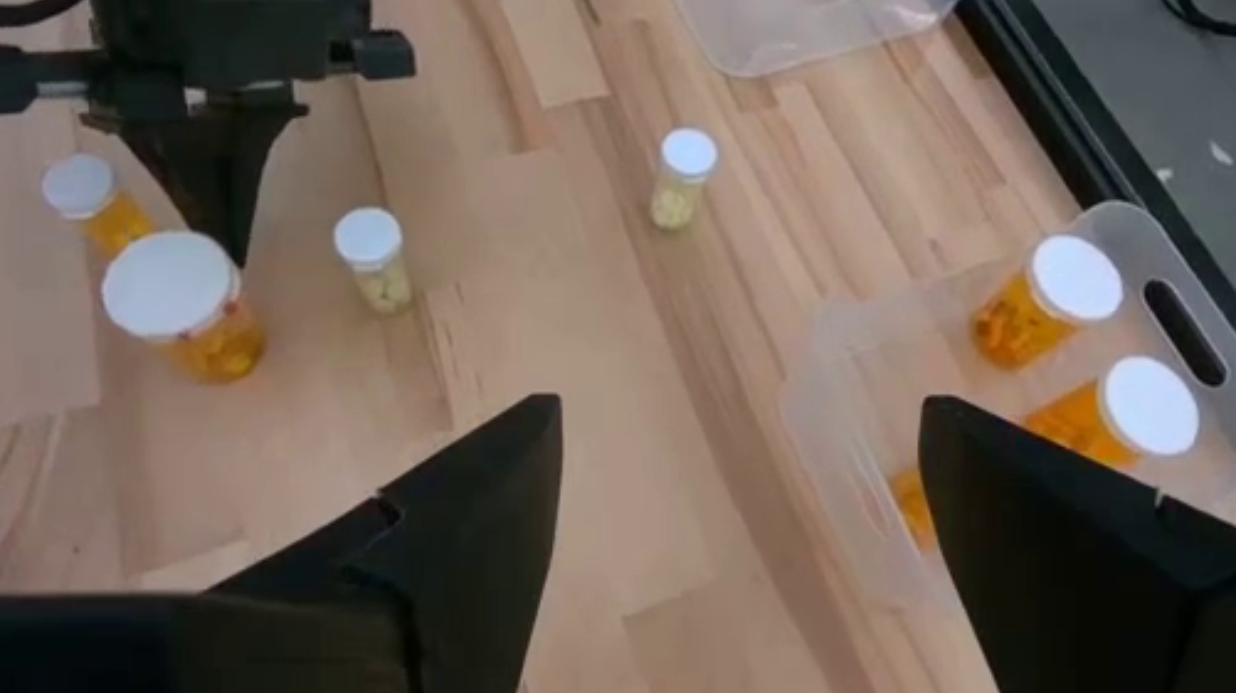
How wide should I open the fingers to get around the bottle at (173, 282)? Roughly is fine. 4 cm
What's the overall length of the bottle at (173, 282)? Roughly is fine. 7 cm
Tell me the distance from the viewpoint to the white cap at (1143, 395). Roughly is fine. 35 cm
